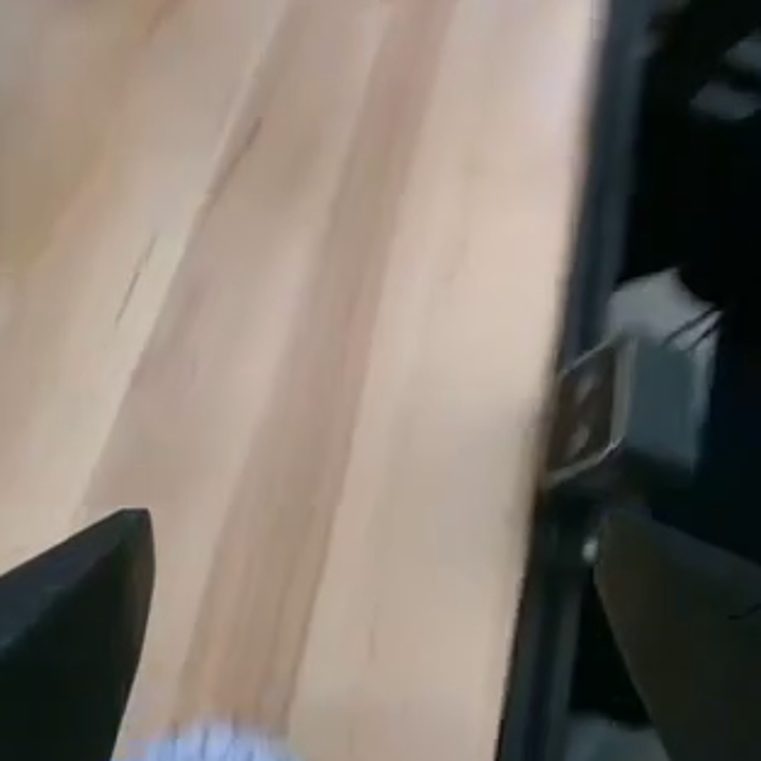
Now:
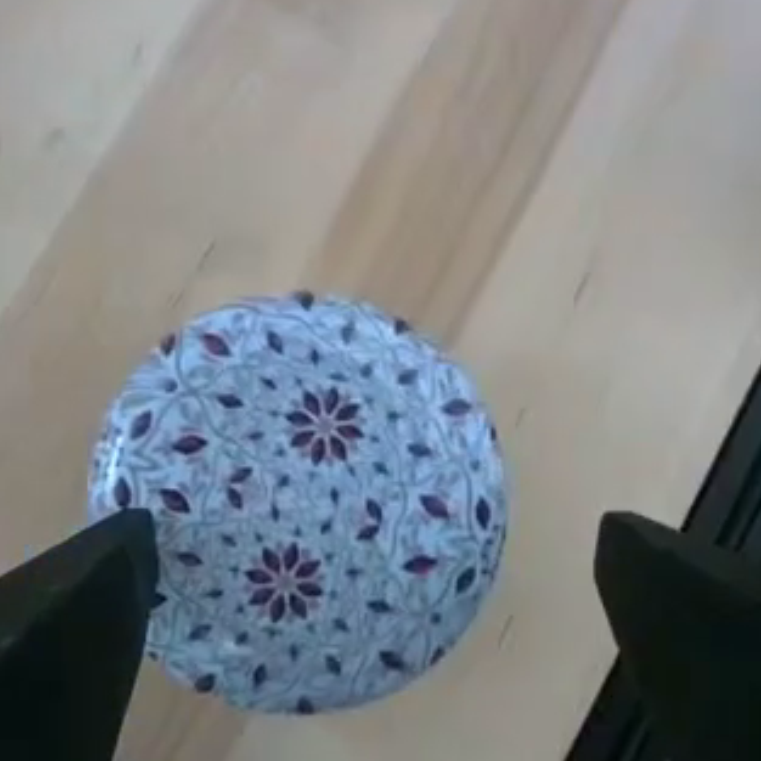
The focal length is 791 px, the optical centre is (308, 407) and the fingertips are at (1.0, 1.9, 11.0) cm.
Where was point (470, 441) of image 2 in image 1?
out of view
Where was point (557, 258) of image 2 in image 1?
[348, 624]
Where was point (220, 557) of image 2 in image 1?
out of view
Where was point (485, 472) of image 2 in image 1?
out of view
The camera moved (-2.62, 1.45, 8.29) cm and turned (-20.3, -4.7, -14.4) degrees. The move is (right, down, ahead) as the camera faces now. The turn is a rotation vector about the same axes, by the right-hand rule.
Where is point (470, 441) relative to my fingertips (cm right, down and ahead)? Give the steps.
Same point in image 1: out of view, so can't triangulate
Depth by eye ≈ 12.0 cm
Right of the camera = (x − centre x) × depth ÷ focal length = (470 − 308) × 12.0 ÷ 791 = 2.5 cm
Down from the camera = (y − centre y) × depth ÷ focal length = (441 − 407) × 12.0 ÷ 791 = 0.5 cm
From the fingertips = (right, down, depth) − fingertips = (2.5, 0.5, 12.0) − (1.0, 1.9, 11.0) = (1.5, -1.4, 1.0) cm
If I closed now, would that point be between the fingertips? maybe
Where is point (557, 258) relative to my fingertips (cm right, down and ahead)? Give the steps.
Same point in image 1: (348, 624)
Lens distortion: small
With the camera's turn undone = (348, 624) rotated by (20.3, 4.7, 14.4) degrees = (392, 353)
Shift in x = 392 − 557 = -165 px
Pixels from centre = 392 − 308 = 84 px
Depth = (focal length × move right − pixels from centre × move ahead) ÷ shift = (791 × (-2.62) − 84 × 8.29) ÷ (-165) = (-2072.42 − 696.36) ÷ (-165) = -2768.78 ÷ (-165) = 16.8 cm
Right of the camera = (x − centre x) × depth ÷ focal length = (557 − 308) × 16.8 ÷ 791 = 5.3 cm
Down from the camera = (y − centre y) × depth ÷ focal length = (258 − 407) × 16.8 ÷ 791 = -3.2 cm
From the fingertips = (right, down, depth) − fingertips = (5.3, -3.2, 16.8) − (1.0, 1.9, 11.0) = (4.3, -5.1, 5.8) cm
If I closed now, would that point be between the fingertips? no
